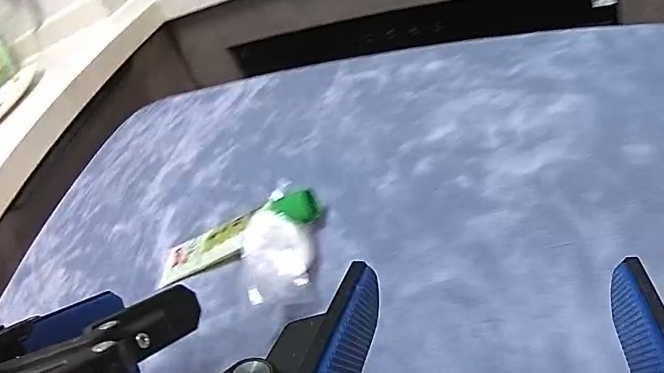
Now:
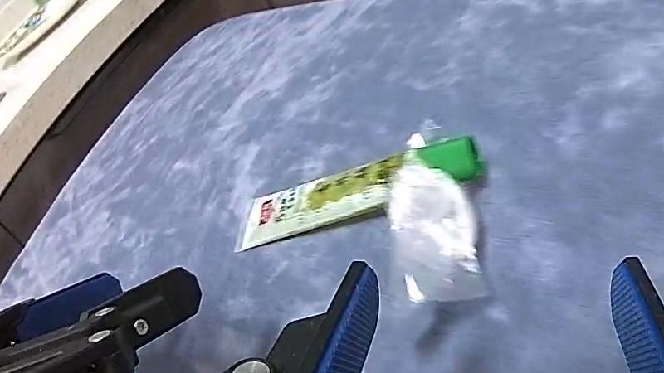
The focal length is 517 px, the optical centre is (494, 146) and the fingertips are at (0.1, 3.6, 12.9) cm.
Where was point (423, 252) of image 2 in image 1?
[265, 271]
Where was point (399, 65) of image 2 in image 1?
[277, 136]
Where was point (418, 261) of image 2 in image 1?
[261, 277]
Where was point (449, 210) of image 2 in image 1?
[288, 242]
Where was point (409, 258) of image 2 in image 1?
[255, 276]
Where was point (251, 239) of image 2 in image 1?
[167, 278]
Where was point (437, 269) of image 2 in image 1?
[276, 283]
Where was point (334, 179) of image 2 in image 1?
[220, 228]
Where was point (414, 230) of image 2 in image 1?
[259, 256]
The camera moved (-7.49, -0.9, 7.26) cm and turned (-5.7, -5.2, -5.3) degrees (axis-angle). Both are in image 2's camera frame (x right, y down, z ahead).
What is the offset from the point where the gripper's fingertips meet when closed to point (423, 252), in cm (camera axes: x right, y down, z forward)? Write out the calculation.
Same point in image 1: (265, 271)
Lens distortion: too large to triangulate
Depth ≈ 18.8 cm
Right of the camera = (x − centre x) × depth ÷ focal length = (423 − 494) × 18.8 ÷ 517 = -2.6 cm
Down from the camera = (y − centre y) × depth ÷ focal length = (252 − 146) × 18.8 ÷ 517 = 3.9 cm
From the fingertips = (right, down, depth) − fingertips = (-2.6, 3.9, 18.8) − (0.1, 3.6, 12.9) = (-2.7, 0.3, 5.9) cm
Between the fingers? no
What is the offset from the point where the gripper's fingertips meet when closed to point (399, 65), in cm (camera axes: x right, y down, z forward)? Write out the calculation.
Same point in image 1: (277, 136)
Lens distortion: too large to triangulate
Depth ≈ 33.8 cm
Right of the camera ≈ -6.3 cm
Down from the camera ≈ -5.5 cm
From the fingertips = (right, down, depth) − fingertips = (-6.3, -5.5, 33.8) − (0.1, 3.6, 12.9) = (-6.4, -9.1, 20.9) cm
Between the fingers? no
